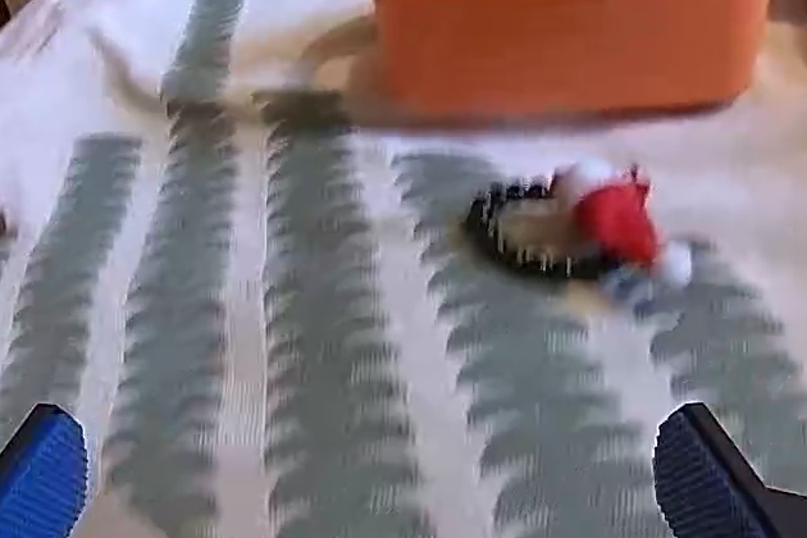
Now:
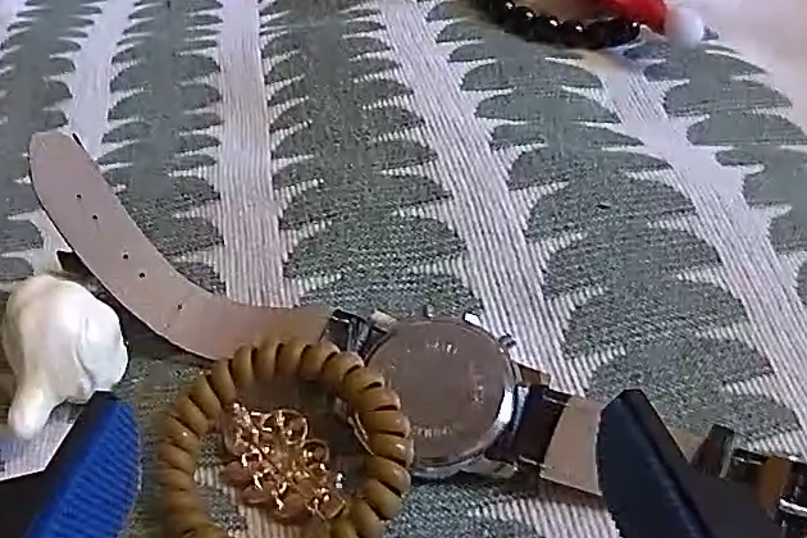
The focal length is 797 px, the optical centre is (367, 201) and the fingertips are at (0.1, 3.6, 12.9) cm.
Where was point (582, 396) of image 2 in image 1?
out of view
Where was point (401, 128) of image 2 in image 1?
[385, 399]
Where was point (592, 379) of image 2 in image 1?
out of view
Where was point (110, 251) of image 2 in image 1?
[119, 521]
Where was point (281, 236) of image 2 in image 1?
[270, 513]
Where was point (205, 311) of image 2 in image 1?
out of view
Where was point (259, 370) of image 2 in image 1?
out of view
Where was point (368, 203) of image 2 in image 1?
[349, 483]
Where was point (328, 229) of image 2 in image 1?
[312, 509]
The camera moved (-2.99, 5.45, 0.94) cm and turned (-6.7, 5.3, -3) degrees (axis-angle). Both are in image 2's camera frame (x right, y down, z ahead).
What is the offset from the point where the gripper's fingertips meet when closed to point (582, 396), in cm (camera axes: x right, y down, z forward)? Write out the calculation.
Same point in image 1: out of view, so can't triangulate
Depth ≈ 16.6 cm
Right of the camera ≈ 4.7 cm
Down from the camera ≈ 4.3 cm
Offset = (right, down, depth) - fingertips = (4.7, 4.3, 16.6) - (0.1, 3.6, 12.9) = (4.6, 0.7, 3.7) cm
Would the fingertips close on that exact spot? no
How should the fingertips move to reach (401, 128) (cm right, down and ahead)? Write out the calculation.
Same point in image 1: (385, 399)
Lens distortion: small
Without the rotation = (385, 399) rotated by (6.7, -5.3, 3) degrees = (304, 302)
Disparity in y = 302 - 128 = 174 px
Pixels from centre = 302 - 201 = 101 px
Depth = (focal length * move down - pixels from centre * move ahead) / disparity = (797 * 5.45 - 101 * 0.94) / 174 = (4343.65 - 94.94) / 174 = 4248.71 / 174 = 24.4 cm
Right of the camera = (x - centre x) * depth / focal length = (401 - 367) * 24.4 / 797 = 1.0 cm
Down from the camera = (y - centre y) * depth / focal length = (128 - 201) * 24.4 / 797 = -2.2 cm
Offset = (right, down, depth) - fingertips = (1.0, -2.2, 24.4) - (0.1, 3.6, 12.9) = (0.9, -5.8, 11.5) cm
Would the fingertips close on that exact spot? no
